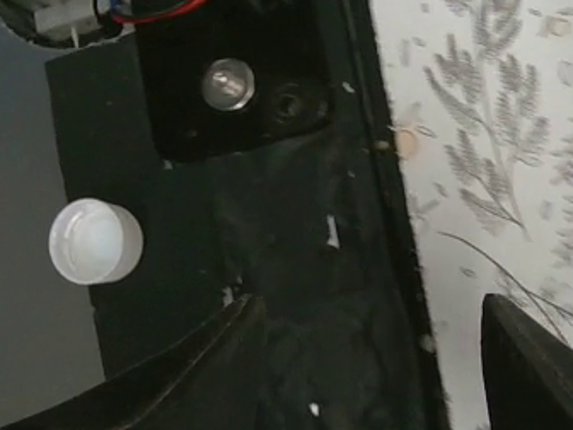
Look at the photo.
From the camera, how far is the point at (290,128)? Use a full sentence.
From the viewpoint of this photo, the point at (290,128) is 247 millimetres away.
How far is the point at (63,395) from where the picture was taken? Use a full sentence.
The distance from the camera to the point at (63,395) is 270 millimetres.
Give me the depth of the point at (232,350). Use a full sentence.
The distance between the lens and the point at (232,350) is 115 millimetres.
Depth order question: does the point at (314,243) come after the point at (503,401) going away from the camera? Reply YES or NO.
YES.
